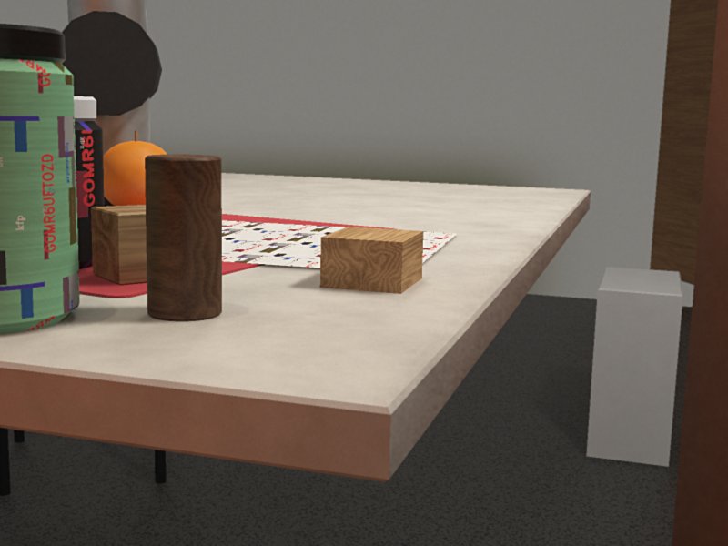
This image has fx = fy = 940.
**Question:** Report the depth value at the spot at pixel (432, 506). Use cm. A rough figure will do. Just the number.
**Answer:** 233

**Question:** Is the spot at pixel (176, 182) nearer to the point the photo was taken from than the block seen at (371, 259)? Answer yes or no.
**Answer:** Yes.

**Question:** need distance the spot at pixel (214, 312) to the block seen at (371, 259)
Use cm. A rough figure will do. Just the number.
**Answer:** 11

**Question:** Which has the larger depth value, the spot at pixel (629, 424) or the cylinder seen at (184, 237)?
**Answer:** spot at pixel (629, 424)

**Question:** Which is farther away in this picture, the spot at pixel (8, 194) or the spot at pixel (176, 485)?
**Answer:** spot at pixel (176, 485)

